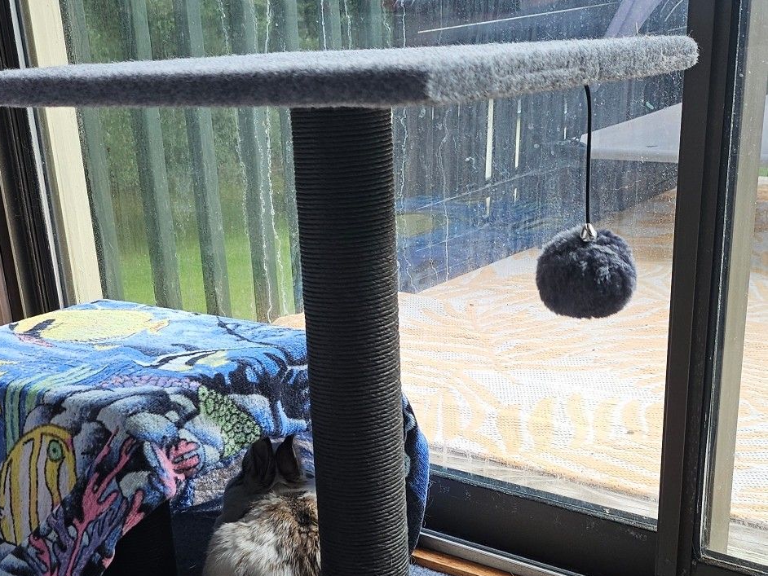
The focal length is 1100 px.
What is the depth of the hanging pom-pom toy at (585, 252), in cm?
136.5
